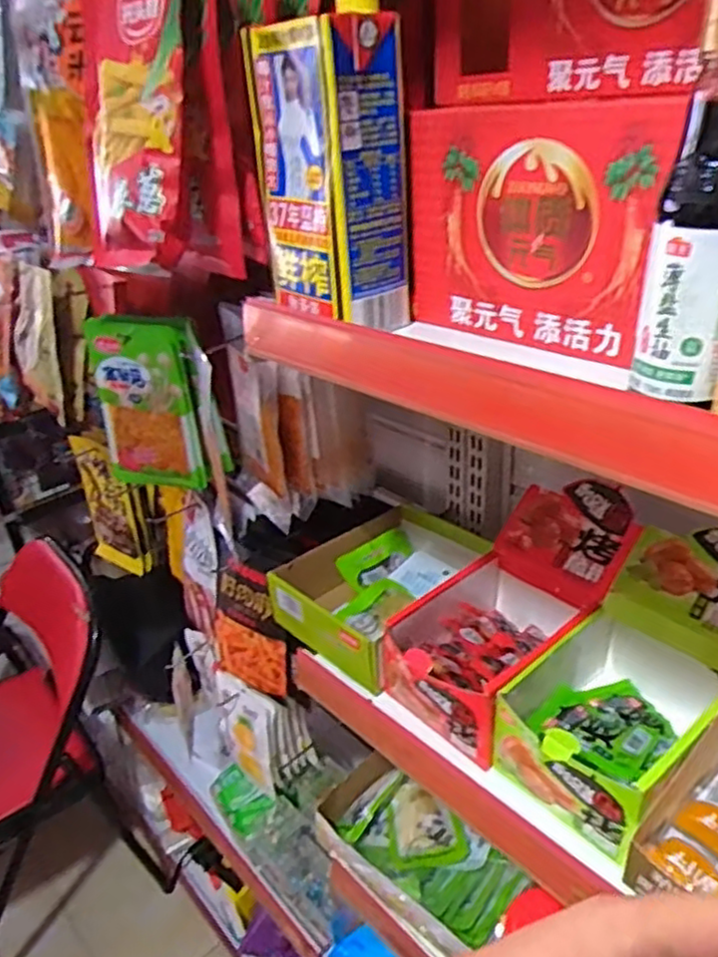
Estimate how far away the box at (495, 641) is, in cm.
64.9
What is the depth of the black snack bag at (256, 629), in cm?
85.9
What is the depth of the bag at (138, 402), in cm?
81.3
